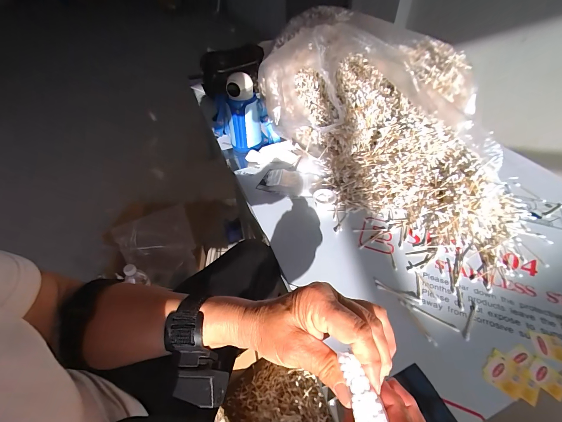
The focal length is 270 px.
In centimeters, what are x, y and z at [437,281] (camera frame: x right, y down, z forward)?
(29.1, 13.0, 50.3)

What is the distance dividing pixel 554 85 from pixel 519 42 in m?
0.24

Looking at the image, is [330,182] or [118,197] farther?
[118,197]

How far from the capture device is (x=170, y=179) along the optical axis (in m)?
1.47

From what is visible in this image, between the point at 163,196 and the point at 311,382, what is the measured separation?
111.6 cm

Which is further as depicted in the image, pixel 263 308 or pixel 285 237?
pixel 285 237

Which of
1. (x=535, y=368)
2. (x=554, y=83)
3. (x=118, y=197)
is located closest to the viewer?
(x=535, y=368)

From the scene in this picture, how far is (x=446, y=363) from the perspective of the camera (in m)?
0.41

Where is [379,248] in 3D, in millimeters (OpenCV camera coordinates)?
(202, 78, 558)

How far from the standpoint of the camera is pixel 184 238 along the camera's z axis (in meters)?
1.07

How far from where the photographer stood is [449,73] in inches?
28.53

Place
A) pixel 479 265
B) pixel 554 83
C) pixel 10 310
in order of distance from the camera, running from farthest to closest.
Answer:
pixel 554 83 → pixel 479 265 → pixel 10 310

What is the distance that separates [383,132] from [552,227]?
1.369 ft

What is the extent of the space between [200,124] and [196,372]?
5.505ft

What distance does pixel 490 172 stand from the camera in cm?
59.3

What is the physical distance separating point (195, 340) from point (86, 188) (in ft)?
4.71

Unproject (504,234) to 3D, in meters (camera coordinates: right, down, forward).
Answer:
(0.467, 0.048, 0.564)

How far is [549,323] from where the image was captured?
44.4 cm

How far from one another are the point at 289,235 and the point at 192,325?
1.212 ft

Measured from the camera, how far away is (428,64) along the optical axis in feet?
2.52

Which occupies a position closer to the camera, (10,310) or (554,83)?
(10,310)

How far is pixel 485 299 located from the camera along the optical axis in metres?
0.48

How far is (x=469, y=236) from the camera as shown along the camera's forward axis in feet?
1.84
